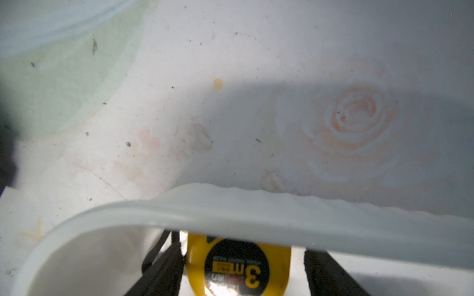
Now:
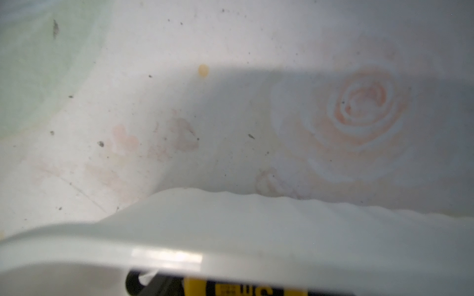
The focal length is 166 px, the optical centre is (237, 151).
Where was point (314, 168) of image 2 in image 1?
[313, 169]
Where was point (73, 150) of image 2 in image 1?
[104, 149]
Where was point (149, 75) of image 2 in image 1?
[172, 87]
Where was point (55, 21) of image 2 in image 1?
[94, 40]
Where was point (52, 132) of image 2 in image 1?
[87, 133]
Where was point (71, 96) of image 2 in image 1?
[105, 103]
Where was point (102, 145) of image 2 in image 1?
[129, 145]
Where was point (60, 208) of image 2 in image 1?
[90, 199]
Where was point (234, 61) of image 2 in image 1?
[245, 76]
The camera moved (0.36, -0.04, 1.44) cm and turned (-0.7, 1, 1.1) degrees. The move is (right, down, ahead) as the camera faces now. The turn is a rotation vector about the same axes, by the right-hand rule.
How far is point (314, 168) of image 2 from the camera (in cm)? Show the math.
Same point in image 1: (313, 169)
Lens distortion: small
With the camera's turn undone = (313, 169) rotated by (0.7, -1, -1.1) degrees = (310, 165)
Shift in x = 310 - 314 = -4 px, too small to triangulate
Depth ≈ 9.3 cm
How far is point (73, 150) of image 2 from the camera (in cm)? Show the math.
Same point in image 1: (104, 149)
Lens distortion: small
With the camera's turn undone = (104, 149) rotated by (0.7, -1, -1.1) degrees = (99, 150)
Shift in x = 99 - 73 = 26 px
Pixels from centre = 99 - 237 = -138 px
Depth = (focal length × move right - pixels from centre × move ahead) / shift = (166 × 0.36 - (-138) × 1.44) / 26 = (59.76 - (-198.72)) / 26 = 258.48 / 26 = 9.9 cm
